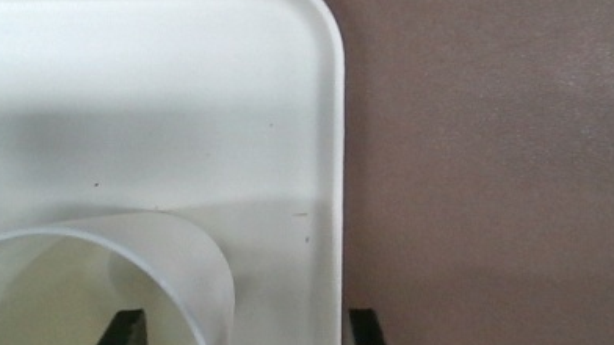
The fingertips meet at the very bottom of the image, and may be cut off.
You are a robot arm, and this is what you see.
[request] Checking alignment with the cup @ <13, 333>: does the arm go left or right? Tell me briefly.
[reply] Left for the cup @ <13, 333>.
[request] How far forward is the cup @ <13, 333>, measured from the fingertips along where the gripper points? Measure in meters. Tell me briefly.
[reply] Roughly 0.015 m.
